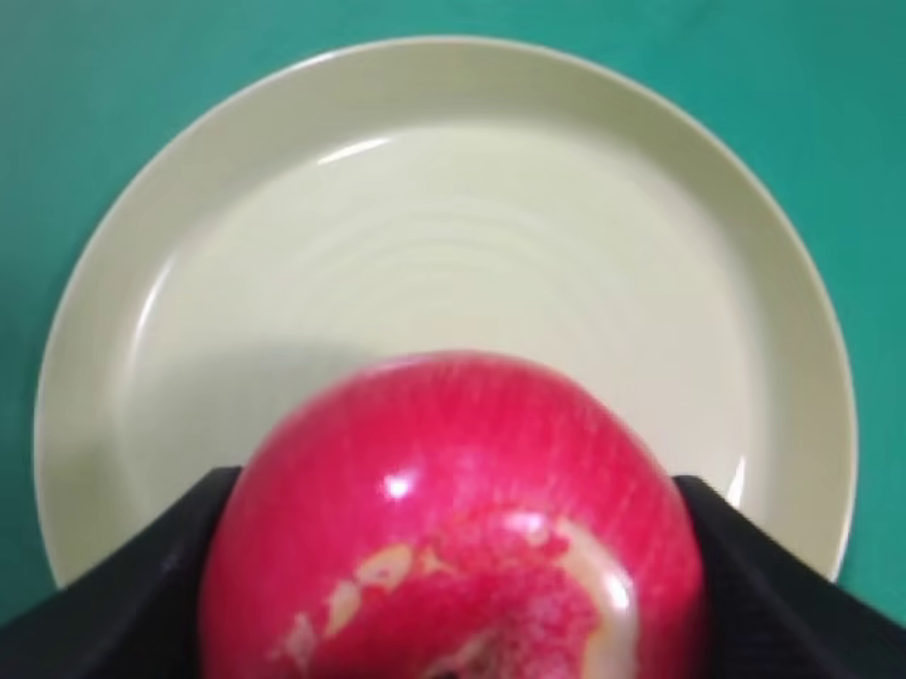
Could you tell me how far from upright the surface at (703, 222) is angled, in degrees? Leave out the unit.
67
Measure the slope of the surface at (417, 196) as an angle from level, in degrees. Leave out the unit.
0
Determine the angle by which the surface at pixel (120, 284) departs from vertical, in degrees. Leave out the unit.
56
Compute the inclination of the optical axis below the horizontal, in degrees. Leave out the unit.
79
